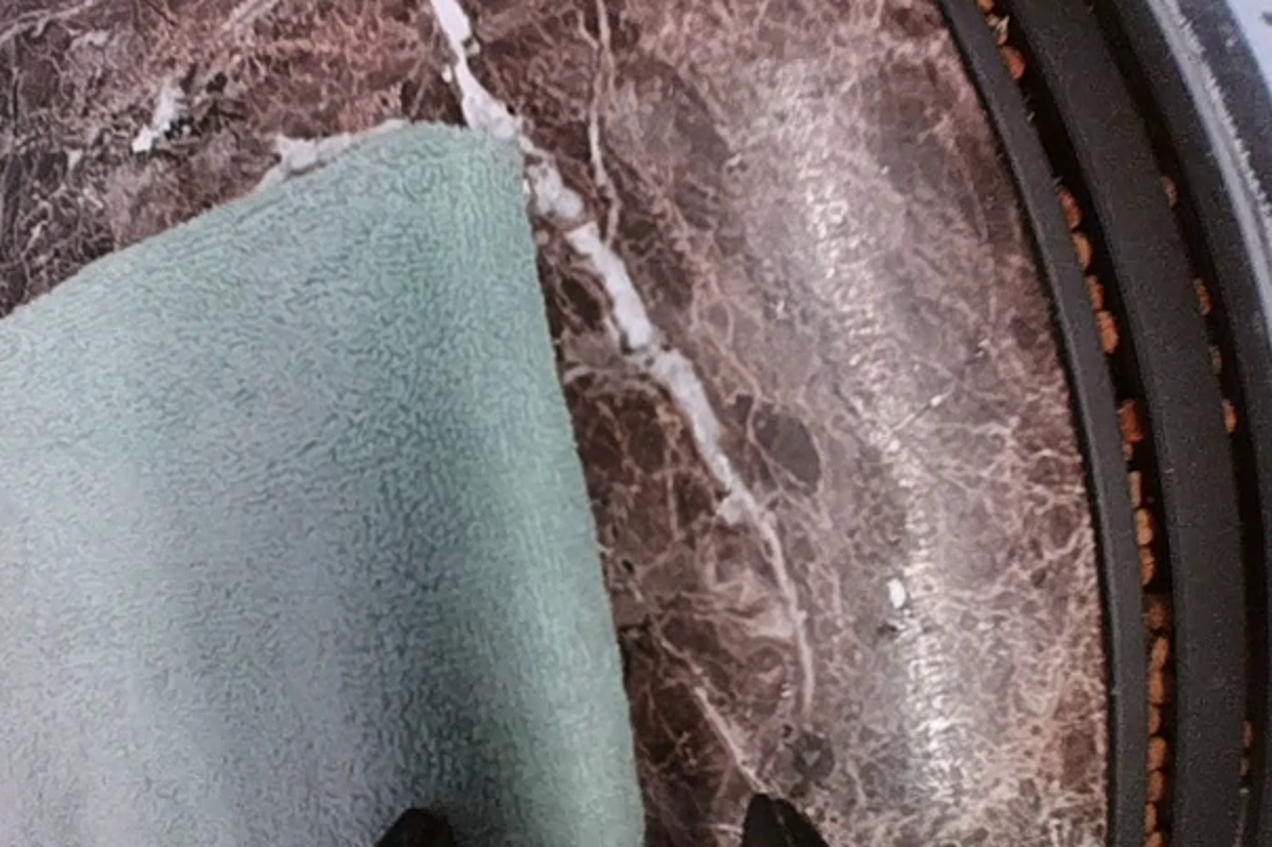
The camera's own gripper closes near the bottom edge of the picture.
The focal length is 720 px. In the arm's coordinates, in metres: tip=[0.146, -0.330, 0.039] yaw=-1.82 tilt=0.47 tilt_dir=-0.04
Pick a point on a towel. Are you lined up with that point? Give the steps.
Towel: at (265, 585)
Where the gripper would land: (607, 796)
Error right in the picture ≈ -0.061 m
Error up in the picture ≈ 0.033 m
Picture right, in the arm's axes = (cos(yaw), sin(yaw)) = (cos(-1.82), sin(-1.82)) = (-0.247, -0.969)
Picture up, in the arm's axes = (-sin(yaw), cos(yaw)) = (0.969, -0.247)
Move = error right × picture right + error up × picture up = -0.061 × (-0.247, -0.969) + 0.033 × (0.969, -0.247) = (0.047, 0.051) m
New position = tip + move = (0.146, -0.330) + (0.047, 0.051) = (0.193, -0.279) m
Length of the move = √(0.047² + 0.051²) = 0.069 m
Lined up (within 0.02 m)? 0.069 ≥ 0.02, so no
